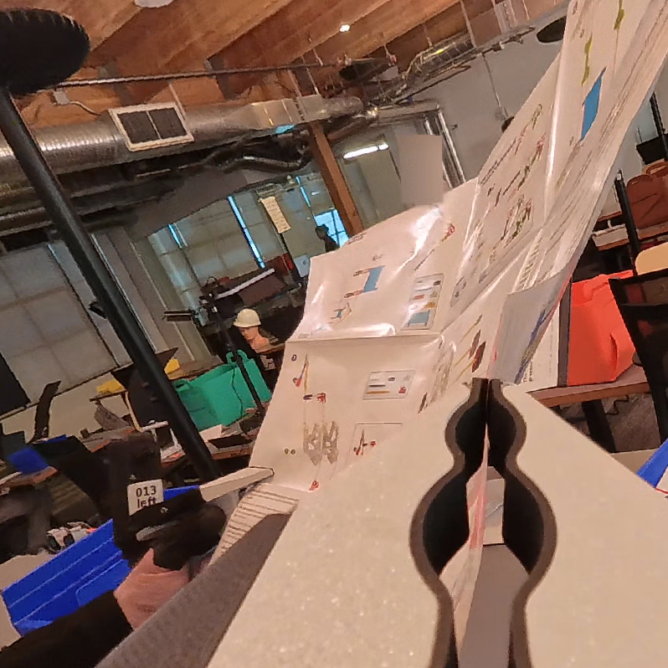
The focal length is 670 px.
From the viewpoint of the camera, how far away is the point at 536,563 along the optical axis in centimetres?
8.8

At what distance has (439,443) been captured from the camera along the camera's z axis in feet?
0.350

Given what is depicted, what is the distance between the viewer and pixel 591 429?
7.861ft

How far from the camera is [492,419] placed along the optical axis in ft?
0.396
